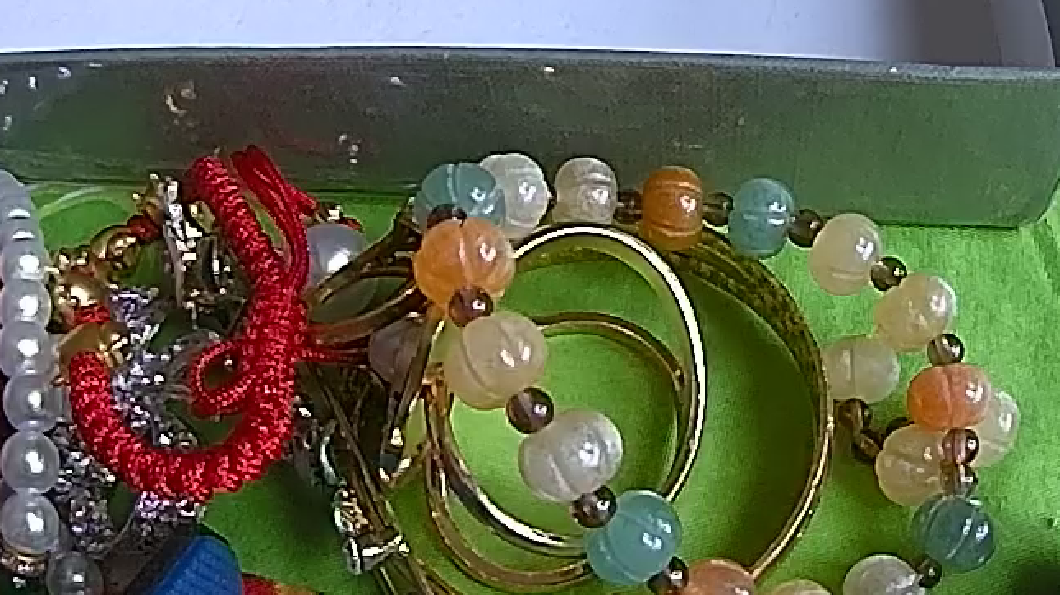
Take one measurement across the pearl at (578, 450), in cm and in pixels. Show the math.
True span: about 1.0 cm
Opposite edges: (527, 488), (613, 424)
Span in pixels = sqrt((613 - 527)^2 + (488 - 424)^2) = 107 px
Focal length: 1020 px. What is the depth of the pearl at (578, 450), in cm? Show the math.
Distance = focal length * true span / span in pixels = 1020 * 1.0 / 107 = 9.5 cm
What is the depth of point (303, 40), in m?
0.171
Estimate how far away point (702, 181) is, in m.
0.139
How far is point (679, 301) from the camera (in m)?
0.119
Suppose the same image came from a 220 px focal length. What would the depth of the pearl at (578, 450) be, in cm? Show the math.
Distance = focal length * true span / span in pixels = 220 * 1.0 / 107 = 2.1 cm
